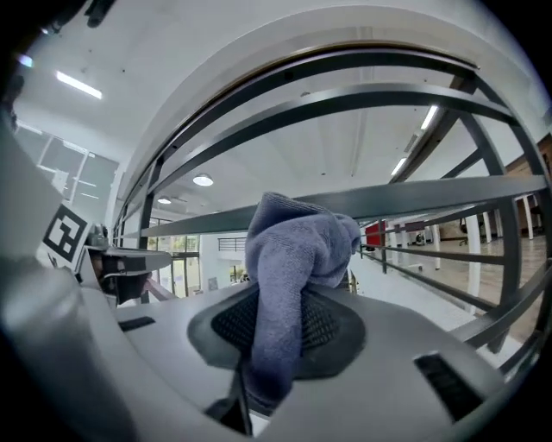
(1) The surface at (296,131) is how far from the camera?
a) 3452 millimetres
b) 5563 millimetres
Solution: a) 3452 millimetres
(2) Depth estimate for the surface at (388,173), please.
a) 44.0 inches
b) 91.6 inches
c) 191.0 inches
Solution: c) 191.0 inches
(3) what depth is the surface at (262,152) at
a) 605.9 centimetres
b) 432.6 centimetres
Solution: b) 432.6 centimetres
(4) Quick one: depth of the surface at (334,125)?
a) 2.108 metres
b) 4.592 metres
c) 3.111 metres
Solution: c) 3.111 metres
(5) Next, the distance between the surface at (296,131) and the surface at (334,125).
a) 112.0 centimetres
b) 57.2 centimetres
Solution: a) 112.0 centimetres
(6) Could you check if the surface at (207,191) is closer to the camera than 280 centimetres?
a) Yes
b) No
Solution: b) No
